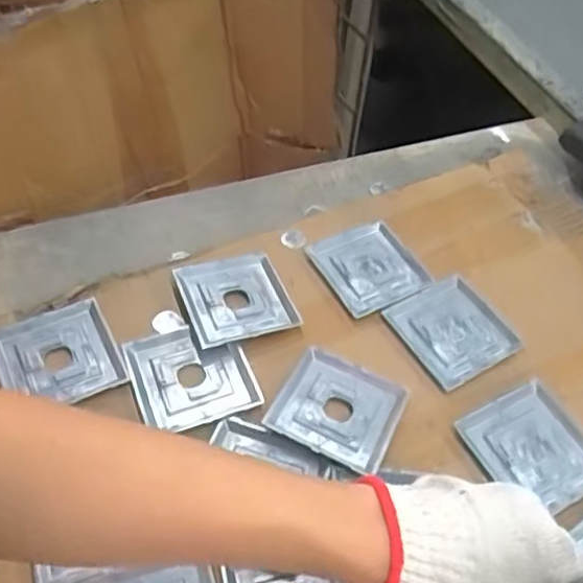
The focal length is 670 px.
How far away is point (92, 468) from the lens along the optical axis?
0.31 m

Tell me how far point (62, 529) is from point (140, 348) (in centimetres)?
25.2

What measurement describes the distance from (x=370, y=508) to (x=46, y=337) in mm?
318

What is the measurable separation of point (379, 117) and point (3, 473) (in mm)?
1803

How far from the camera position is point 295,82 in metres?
0.80

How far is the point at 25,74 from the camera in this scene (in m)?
0.65

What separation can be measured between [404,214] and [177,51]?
1.019ft

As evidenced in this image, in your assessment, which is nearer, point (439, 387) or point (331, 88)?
point (439, 387)

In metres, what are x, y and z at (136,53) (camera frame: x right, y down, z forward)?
(-0.166, -0.255, 0.704)

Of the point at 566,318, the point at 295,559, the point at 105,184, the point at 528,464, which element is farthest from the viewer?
the point at 105,184

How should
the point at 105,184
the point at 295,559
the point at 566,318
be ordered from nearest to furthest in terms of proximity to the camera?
1. the point at 295,559
2. the point at 566,318
3. the point at 105,184

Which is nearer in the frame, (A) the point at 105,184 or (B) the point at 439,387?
(B) the point at 439,387

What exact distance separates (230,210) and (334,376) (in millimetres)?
218

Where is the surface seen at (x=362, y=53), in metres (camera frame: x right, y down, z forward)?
(0.081, -0.272, 0.755)

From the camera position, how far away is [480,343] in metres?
0.58

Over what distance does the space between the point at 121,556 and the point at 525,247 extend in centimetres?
47.8

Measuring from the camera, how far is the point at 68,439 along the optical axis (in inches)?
12.04

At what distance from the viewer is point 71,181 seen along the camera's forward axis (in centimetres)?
76.3

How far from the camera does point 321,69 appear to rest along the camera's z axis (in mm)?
779

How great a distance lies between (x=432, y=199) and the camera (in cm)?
69.1

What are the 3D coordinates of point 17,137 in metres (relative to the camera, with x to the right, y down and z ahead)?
(-0.289, -0.162, 0.696)

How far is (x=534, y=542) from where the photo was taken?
358 mm
